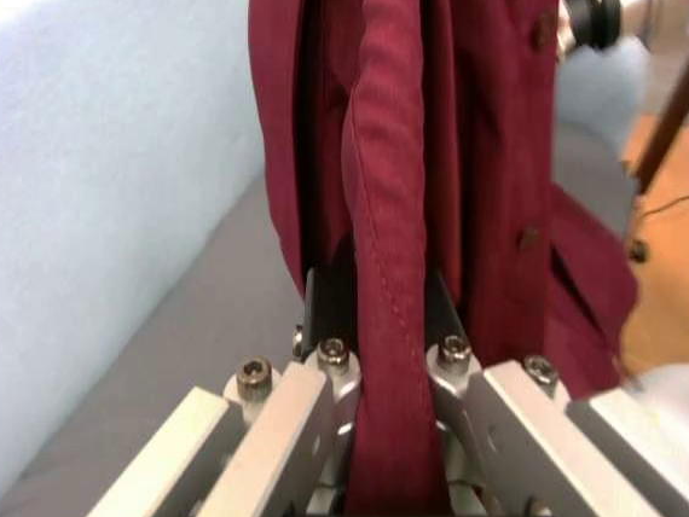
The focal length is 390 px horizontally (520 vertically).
What distance is the spot at (42,405) from the camera at? [millimetres]
Answer: 530 mm
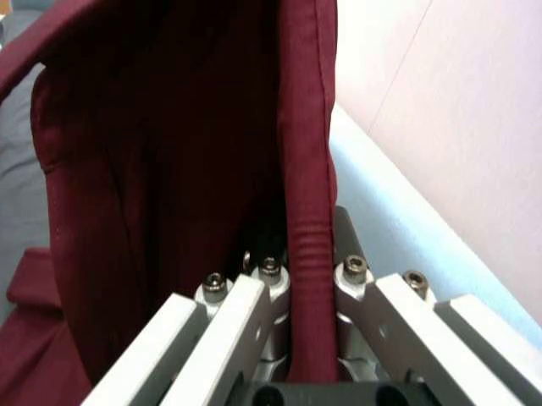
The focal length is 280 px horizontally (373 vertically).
What distance is the spot at (492,301) from the camera at? [millimetres]
Answer: 454 mm
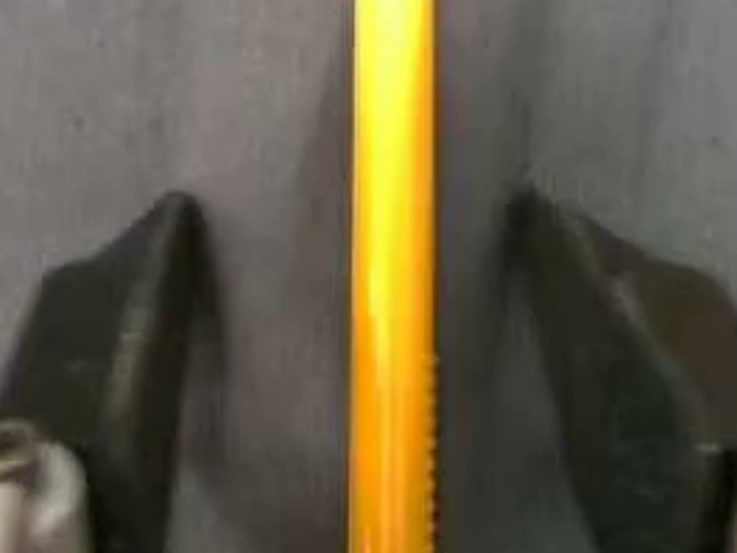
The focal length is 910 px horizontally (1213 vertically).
What distance is the spot at (73,384) from the camera at? [millimetres]
Answer: 93 mm
